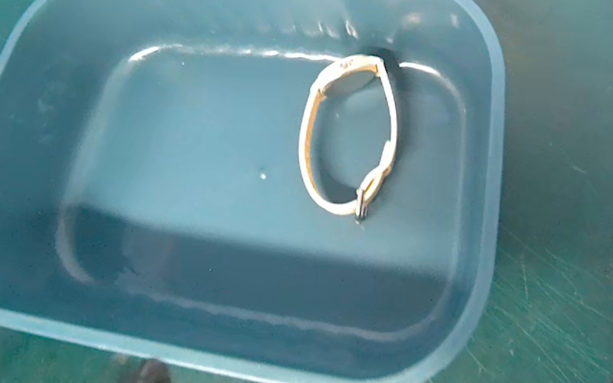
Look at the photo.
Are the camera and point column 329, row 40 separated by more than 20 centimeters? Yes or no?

yes

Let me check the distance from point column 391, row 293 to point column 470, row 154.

I get 7.6 centimeters.

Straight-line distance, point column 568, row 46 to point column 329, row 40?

13.3 centimeters or so.

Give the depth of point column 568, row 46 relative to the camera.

It's about 26.3 centimeters away.

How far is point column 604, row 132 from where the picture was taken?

It's roughly 24.8 centimeters from the lens.

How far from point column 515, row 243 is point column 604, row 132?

About 7.2 centimeters.

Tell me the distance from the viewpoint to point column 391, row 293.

Approximately 25.8 centimeters.

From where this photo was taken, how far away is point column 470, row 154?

The depth is 25.7 centimeters.

